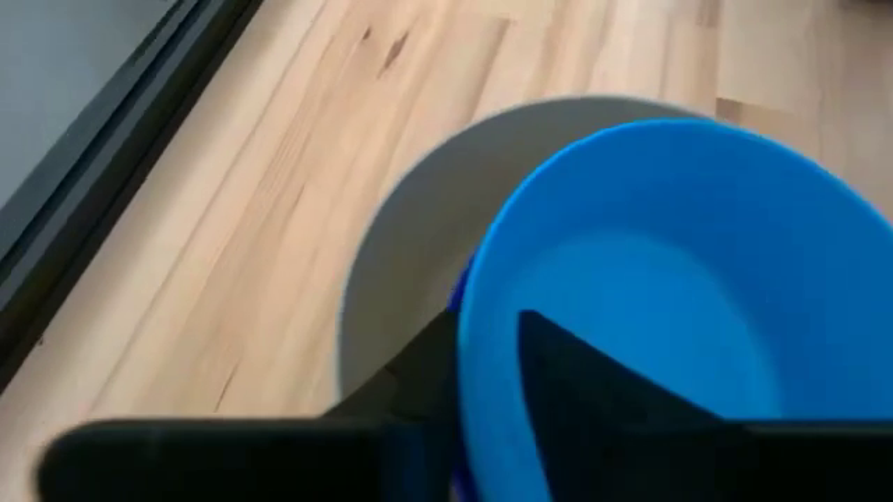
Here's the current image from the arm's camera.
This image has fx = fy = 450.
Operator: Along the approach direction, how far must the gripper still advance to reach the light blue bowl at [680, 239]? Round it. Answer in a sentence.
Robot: The gripper's remaining advance to be level with the light blue bowl at [680, 239] is 1 inch.
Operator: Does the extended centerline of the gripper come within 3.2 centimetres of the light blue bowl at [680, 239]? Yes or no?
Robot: no
